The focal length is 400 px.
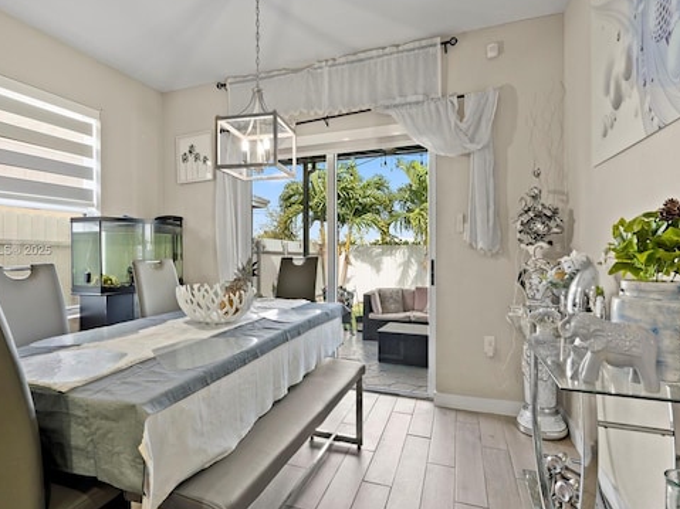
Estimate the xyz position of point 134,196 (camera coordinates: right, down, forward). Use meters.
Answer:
(-1.99, -0.56, 3.72)

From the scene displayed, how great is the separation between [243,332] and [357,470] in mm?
1025

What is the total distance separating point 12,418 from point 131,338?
703 millimetres

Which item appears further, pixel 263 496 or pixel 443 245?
pixel 443 245

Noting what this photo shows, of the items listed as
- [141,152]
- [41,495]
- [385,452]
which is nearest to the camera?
[41,495]

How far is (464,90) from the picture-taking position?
303cm

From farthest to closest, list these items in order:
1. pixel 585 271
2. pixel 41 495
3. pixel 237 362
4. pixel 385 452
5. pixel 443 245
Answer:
pixel 443 245 → pixel 385 452 → pixel 585 271 → pixel 237 362 → pixel 41 495

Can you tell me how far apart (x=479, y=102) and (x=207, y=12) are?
6.65 feet

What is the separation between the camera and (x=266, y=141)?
2.17m

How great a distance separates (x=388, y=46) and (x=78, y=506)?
132 inches

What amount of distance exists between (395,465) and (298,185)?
99.0 inches

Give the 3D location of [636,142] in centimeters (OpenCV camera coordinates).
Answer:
(117, -45, 161)

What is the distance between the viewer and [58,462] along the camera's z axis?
1.10 metres

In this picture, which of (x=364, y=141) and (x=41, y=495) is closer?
(x=41, y=495)

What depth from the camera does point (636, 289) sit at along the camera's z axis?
3.83 feet

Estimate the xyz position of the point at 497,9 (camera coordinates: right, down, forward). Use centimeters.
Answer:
(107, -169, 275)

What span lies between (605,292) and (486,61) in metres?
1.90

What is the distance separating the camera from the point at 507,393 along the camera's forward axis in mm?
2943

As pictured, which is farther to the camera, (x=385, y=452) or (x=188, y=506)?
(x=385, y=452)

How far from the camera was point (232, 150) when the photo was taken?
223 centimetres

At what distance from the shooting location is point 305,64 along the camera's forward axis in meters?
3.44

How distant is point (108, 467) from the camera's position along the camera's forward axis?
104 centimetres

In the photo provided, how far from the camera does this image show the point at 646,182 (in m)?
1.56
